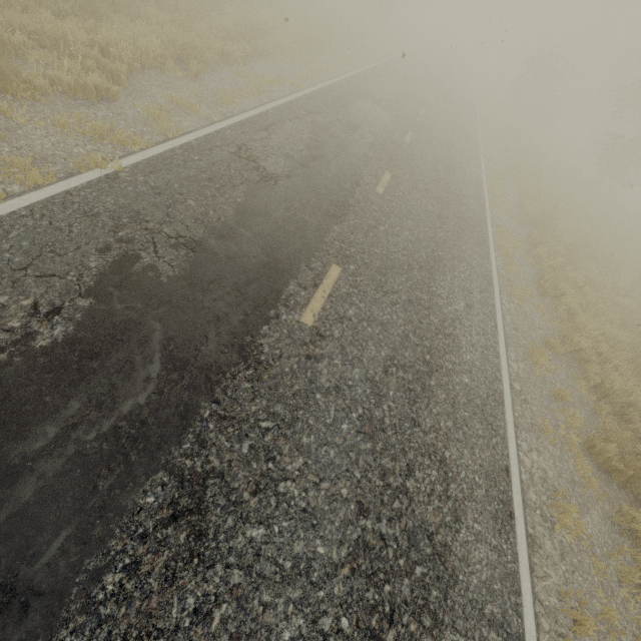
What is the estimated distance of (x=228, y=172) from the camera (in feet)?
19.1

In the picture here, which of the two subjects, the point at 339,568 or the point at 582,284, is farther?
the point at 582,284

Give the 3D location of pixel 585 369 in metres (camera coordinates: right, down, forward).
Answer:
(6.22, 1.14, 7.52)

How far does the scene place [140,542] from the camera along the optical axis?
2400mm

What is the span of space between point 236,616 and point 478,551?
2.68 meters

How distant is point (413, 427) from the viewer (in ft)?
13.6

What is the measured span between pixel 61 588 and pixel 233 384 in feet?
6.16

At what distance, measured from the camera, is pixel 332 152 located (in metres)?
8.14

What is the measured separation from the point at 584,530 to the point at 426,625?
3.23m

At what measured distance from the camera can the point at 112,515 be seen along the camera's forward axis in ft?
7.97

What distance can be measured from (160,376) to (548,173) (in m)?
23.7

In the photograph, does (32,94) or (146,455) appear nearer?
(146,455)

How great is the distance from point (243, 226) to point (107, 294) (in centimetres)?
226

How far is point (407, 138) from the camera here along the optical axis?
1159 centimetres

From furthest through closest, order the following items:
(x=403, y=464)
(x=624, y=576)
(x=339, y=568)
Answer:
(x=624, y=576), (x=403, y=464), (x=339, y=568)

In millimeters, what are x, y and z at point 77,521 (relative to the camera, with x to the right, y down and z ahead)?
(-1767, 1461, 2332)

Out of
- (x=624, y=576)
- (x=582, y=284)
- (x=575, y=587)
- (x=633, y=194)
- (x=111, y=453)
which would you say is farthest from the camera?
(x=633, y=194)

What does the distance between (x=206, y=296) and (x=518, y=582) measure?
4861 millimetres

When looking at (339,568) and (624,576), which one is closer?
(339,568)

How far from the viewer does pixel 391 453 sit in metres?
3.77

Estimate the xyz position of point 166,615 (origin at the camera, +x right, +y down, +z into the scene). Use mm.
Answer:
(-1073, 2058, 2236)

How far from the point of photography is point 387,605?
2.86 metres

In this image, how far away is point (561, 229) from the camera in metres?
13.7
